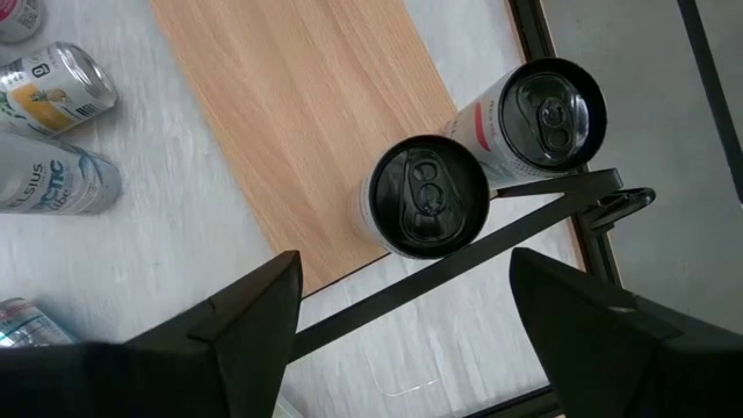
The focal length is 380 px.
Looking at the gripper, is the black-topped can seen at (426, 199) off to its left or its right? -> right
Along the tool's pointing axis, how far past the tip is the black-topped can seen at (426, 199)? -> 2.3 inches
